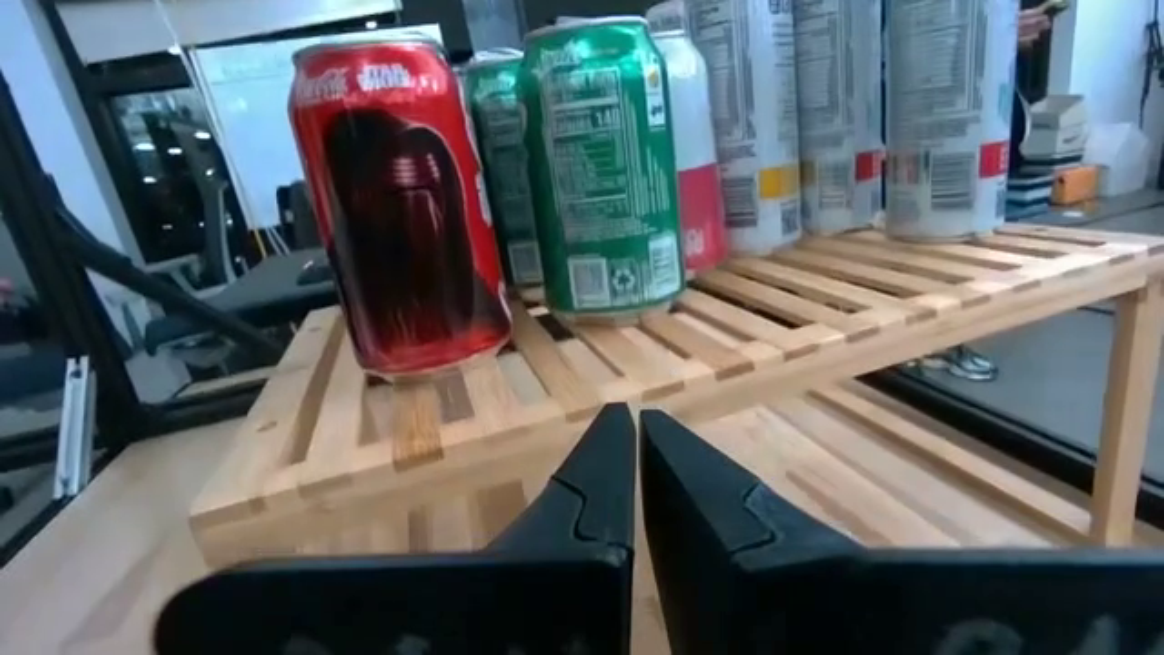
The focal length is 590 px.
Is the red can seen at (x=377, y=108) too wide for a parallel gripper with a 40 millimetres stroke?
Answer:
yep
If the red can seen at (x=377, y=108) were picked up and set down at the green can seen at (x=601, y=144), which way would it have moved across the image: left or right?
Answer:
right
